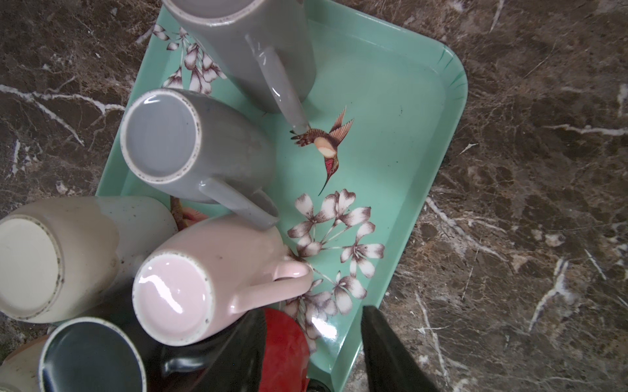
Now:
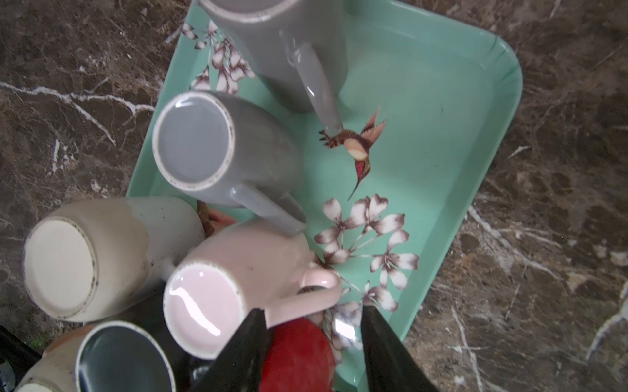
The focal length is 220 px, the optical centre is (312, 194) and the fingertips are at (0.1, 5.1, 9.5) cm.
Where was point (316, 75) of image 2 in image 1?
[281, 77]
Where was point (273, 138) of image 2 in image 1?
[244, 136]
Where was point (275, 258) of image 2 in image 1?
[247, 251]
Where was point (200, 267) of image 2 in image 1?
[168, 257]
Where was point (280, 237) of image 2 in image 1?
[253, 231]
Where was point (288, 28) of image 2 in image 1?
[252, 33]
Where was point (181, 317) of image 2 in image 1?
[151, 306]
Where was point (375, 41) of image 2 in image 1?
[341, 48]
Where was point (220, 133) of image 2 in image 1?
[187, 128]
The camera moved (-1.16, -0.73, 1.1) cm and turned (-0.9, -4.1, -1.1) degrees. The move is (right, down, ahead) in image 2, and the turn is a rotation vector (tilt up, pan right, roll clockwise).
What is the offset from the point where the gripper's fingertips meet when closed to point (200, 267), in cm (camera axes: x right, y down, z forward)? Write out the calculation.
Same point in image 1: (168, 257)
Lens distortion: small
Corrected for the turn = (168, 257) rotated by (0.9, 4.1, 1.1) degrees = (189, 248)
Disparity in y = 248 - 267 = -19 px
Pixels from centre = 248 - 194 = 54 px
Depth = (focal length × move down - pixels from centre × move ahead) / disparity = (220 × (-0.73) - 54 × 1.1) / (-19) = (-160.6 - 59.4) / (-19) = -220 / (-19) = 11.6 cm
Right of the camera ≈ -6.0 cm
Down from the camera ≈ 3.6 cm
From the fingertips = (right, down, depth) - fingertips = (-6.0, 3.6, 11.6) - (0.1, 5.1, 9.5) = (-6.1, -1.5, 2.1) cm
Would closing now pinch that exact spot? no
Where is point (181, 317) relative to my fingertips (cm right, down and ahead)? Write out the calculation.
Same point in image 1: (151, 306)
Lens distortion: small
Corrected for the turn = (151, 306) rotated by (0.9, 4.1, 1.1) degrees = (173, 294)
Disparity in y = 294 - 317 = -23 px
Pixels from centre = 294 - 194 = 100 px
Depth = (focal length × move down - pixels from centre × move ahead) / disparity = (220 × (-0.73) - 100 × 1.1) / (-23) = (-160.6 - 110) / (-23) = -270.6 / (-23) = 11.8 cm
Right of the camera ≈ -7.1 cm
Down from the camera ≈ 6.2 cm
From the fingertips = (right, down, depth) - fingertips = (-7.1, 6.2, 11.8) - (0.1, 5.1, 9.5) = (-7.2, 1.1, 2.3) cm
Would closing now pinch that exact spot? no
